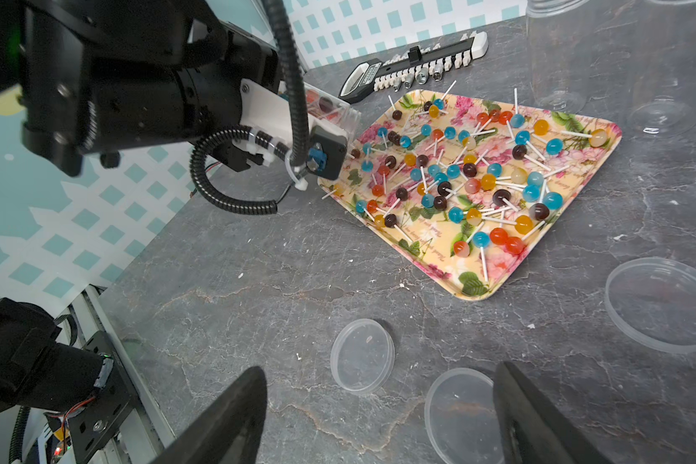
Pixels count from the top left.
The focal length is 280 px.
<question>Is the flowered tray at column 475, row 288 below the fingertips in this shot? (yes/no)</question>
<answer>no</answer>
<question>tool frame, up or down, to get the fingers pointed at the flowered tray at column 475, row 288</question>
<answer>down</answer>
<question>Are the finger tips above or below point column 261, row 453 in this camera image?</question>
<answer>above</answer>
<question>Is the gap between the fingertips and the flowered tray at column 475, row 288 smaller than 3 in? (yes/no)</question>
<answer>no</answer>
